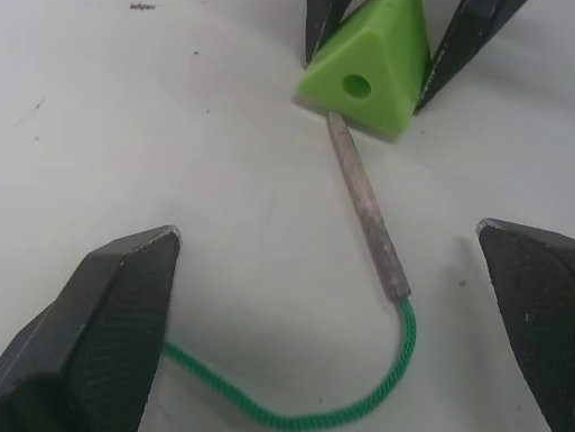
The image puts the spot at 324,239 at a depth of 4 inches.
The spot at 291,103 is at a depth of 5 inches.
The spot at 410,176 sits 5 inches from the camera.
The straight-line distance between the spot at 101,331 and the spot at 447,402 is 3 inches.
